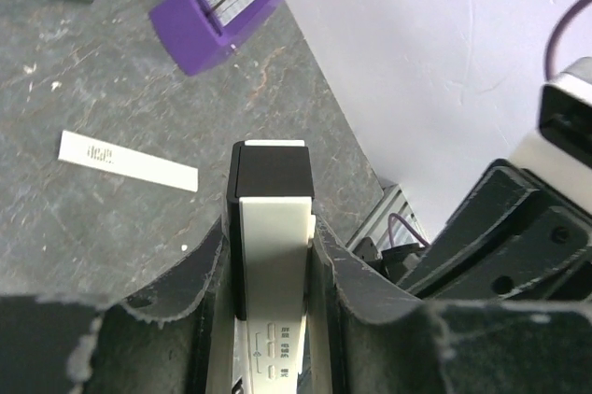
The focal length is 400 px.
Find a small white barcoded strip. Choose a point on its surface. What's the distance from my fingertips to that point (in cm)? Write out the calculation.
Where the fingertips would meet: at (272, 223), depth ≈ 14.9 cm
Small white barcoded strip: at (87, 151), depth ≈ 38.1 cm
Ahead = object depth − fingertip depth = 38.1 − 14.9 = 23.2 cm
Right of the fingertips ≈ -18.0 cm
Down from the fingertips ≈ -3.7 cm
Distance = √(ahead² + right² + down²) = √(23.2² + (-18.0)² + (-3.7)²) = 29.6 cm
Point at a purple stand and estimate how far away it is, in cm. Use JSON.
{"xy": [197, 39], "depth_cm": 48.1}
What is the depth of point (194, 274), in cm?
8.9
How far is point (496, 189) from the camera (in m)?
0.199
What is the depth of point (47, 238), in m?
0.335
